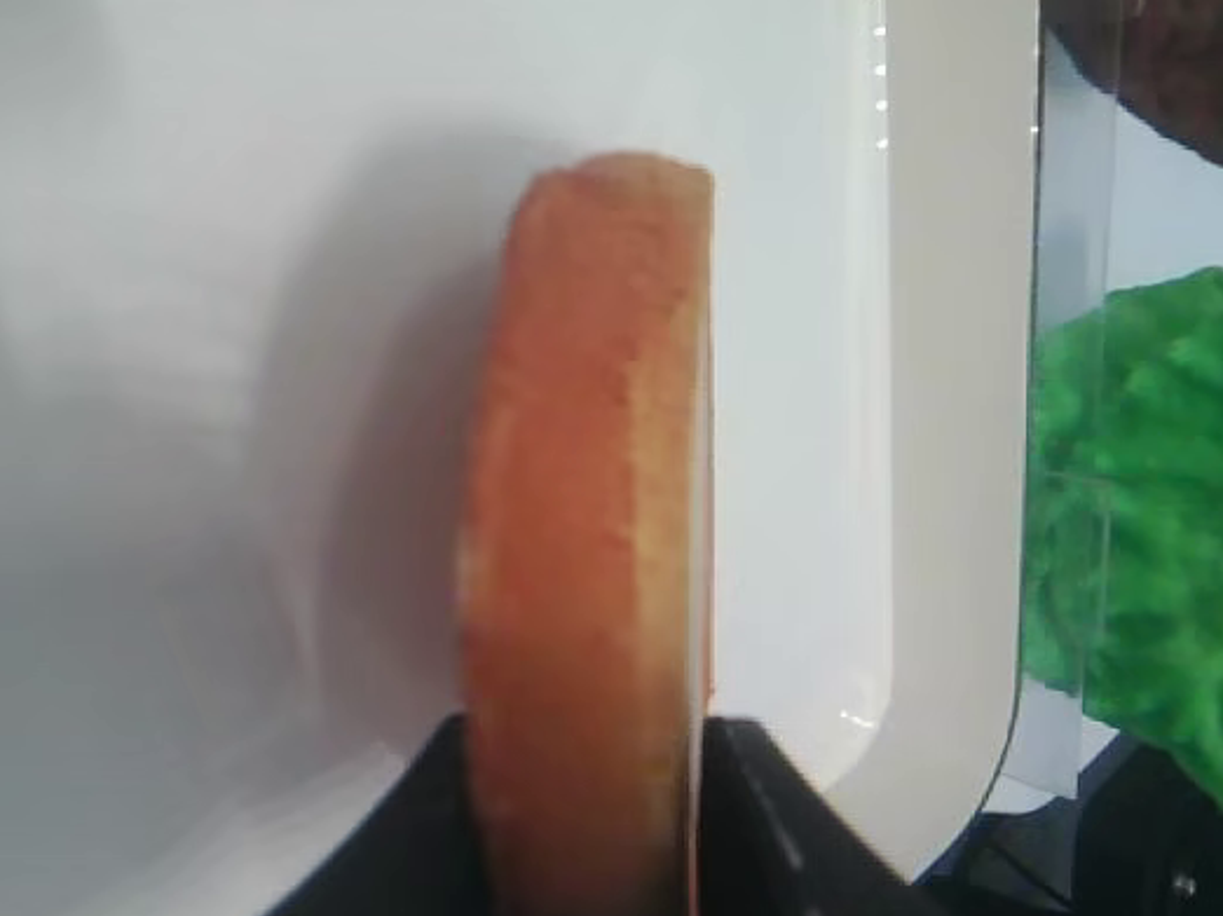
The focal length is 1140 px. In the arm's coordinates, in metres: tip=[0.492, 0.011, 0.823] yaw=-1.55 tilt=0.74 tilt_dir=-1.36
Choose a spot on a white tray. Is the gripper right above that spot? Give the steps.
White tray: at (169, 254)
Going straight down, the gripper lands at: (375, 642)
Error right in the picture ≈ -0.024 m
Error up in the picture ≈ 0.052 m
Picture right, in the arm's axes = (cos(yaw), sin(yaw)) = (cos(-1.55), sin(-1.55)) = (0.021, -1.000)
Picture up, in the arm's axes = (-sin(yaw), cos(yaw)) = (1.000, 0.021)
Move = error right * picture right + error up * picture up = -0.024 * (0.021, -1.000) + 0.052 * (1.000, 0.021) = (0.051, 0.025) m
New position = tip + move = (0.492, 0.011) + (0.051, 0.025) = (0.543, 0.036) m
Distance to move = sqrt(0.051^2 + 0.025^2) = 0.057 m
Lined up (within 0.02 m)? 0.057 >= 0.02, so no
